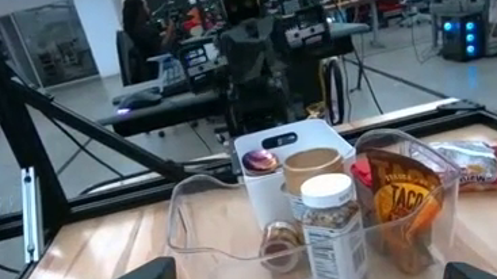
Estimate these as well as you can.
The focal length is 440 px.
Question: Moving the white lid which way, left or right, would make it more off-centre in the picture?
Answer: right

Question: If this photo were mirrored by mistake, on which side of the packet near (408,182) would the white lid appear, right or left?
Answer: right

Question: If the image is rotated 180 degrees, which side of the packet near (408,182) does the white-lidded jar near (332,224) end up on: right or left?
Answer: right

